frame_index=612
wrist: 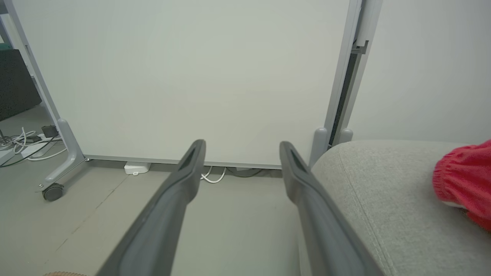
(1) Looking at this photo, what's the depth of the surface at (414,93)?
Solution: Its depth is about 20.6 in.
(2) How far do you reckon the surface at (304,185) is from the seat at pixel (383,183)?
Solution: Around 9.0 in.
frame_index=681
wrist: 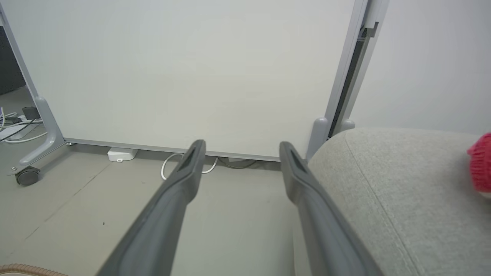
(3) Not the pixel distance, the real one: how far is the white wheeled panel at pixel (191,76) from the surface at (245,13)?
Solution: About 8.5 in.
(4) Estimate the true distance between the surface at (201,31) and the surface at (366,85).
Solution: It's about 18.2 in.
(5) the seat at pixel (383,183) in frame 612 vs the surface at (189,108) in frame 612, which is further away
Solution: The surface at (189,108) in frame 612, by depth.
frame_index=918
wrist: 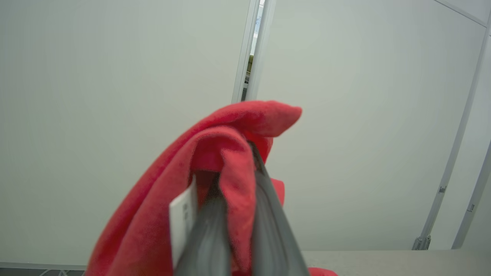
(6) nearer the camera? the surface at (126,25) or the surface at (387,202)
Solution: Closer: the surface at (126,25)
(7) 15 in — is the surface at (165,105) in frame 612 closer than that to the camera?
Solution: nope
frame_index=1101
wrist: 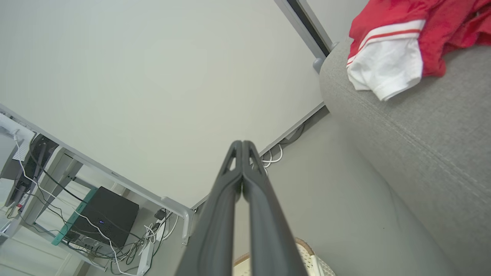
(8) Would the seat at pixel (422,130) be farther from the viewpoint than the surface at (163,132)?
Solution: nope
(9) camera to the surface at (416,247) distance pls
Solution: Looks like 14.7 in.
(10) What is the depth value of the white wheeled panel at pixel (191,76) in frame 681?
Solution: Approximately 21.2 in.
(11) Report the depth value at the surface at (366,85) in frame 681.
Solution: The camera is 19.9 in from the surface at (366,85) in frame 681.
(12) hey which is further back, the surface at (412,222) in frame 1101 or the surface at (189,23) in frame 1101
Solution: That's the surface at (189,23) in frame 1101.
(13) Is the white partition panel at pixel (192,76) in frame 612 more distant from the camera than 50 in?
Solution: nope
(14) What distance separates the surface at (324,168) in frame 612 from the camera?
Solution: Close to 13.1 in.
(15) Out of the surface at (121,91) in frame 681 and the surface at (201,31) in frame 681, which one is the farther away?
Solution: It would be the surface at (121,91) in frame 681.
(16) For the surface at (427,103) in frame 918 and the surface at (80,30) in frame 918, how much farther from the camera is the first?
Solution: The surface at (427,103) in frame 918 sits 11.9 in further back.
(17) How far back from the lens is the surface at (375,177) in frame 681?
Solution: Depth: 8.0 in.
